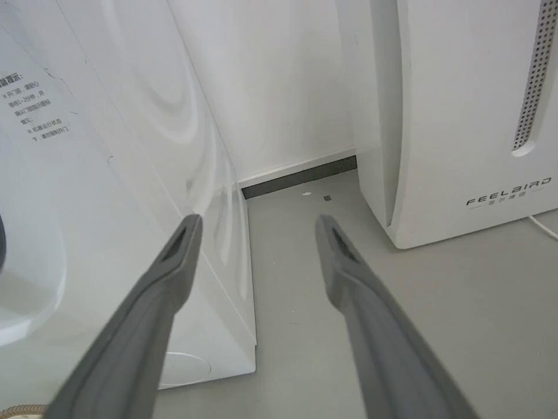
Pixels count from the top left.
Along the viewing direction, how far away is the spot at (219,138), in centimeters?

about 71.3 cm

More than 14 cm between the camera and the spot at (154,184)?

yes

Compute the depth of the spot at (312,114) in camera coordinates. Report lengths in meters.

about 0.732 m

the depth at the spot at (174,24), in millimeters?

about 567 mm

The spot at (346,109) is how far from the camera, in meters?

about 0.734 m

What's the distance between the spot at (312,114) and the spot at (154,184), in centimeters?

about 55.0 cm

